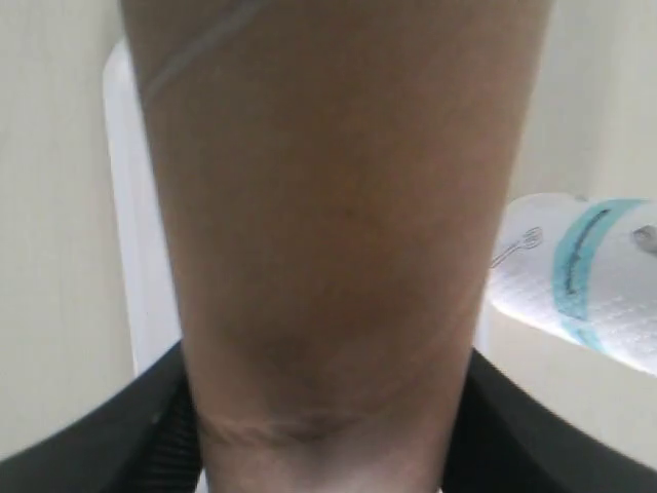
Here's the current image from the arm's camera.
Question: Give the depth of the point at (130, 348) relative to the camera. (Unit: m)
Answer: Around 0.244 m.

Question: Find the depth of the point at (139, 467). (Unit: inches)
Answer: The camera is 2.7 in from the point at (139, 467).

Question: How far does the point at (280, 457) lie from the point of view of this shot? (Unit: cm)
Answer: Somewhere near 7.8 cm.

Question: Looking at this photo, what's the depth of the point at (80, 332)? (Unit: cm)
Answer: About 23.6 cm.

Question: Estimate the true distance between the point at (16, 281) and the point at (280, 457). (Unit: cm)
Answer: That's roughly 19.5 cm.

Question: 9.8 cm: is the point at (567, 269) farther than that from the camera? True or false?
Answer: true

